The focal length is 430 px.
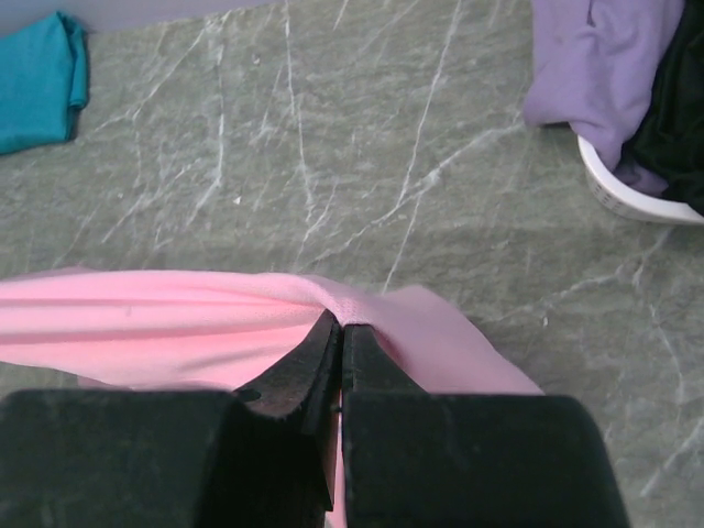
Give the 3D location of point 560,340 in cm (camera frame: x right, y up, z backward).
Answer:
(18.4, -7.2, -39.6)

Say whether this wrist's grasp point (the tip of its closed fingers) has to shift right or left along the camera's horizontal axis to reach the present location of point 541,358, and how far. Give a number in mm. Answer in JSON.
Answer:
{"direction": "right", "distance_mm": 172}

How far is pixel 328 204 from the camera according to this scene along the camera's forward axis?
1.606ft

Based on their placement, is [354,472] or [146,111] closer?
[354,472]

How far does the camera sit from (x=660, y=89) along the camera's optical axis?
0.343 m

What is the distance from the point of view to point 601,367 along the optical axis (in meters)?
0.383

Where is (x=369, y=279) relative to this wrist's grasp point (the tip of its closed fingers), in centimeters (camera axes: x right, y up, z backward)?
(1.4, -0.1, -30.7)

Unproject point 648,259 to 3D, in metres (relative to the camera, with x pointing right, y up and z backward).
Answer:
(0.265, 0.003, -0.394)

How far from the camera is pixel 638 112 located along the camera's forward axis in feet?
1.123

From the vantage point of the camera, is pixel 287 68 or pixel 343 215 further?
pixel 287 68

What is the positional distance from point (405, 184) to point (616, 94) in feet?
0.684

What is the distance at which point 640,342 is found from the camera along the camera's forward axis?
1.246 feet

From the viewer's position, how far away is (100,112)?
0.616 metres

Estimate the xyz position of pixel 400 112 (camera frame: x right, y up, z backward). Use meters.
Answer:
(0.046, 0.171, -0.494)

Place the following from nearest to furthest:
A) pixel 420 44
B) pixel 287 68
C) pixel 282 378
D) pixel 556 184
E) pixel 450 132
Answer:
pixel 282 378 → pixel 556 184 → pixel 450 132 → pixel 420 44 → pixel 287 68

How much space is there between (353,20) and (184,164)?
283mm

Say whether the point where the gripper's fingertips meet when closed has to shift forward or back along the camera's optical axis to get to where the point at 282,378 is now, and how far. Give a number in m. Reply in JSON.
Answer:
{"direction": "back", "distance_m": 0.065}

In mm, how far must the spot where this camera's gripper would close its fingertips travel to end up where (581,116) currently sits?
298

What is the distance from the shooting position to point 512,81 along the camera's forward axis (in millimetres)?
469

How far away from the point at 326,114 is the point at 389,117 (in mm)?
79

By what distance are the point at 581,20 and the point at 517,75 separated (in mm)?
111

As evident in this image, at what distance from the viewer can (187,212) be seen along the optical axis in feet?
1.757

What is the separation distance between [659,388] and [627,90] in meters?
0.251

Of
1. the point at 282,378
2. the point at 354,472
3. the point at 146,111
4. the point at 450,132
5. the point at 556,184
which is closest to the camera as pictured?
the point at 354,472

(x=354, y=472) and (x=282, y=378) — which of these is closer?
(x=354, y=472)

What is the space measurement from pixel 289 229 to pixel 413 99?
8.06 inches

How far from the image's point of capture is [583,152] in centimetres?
34.6
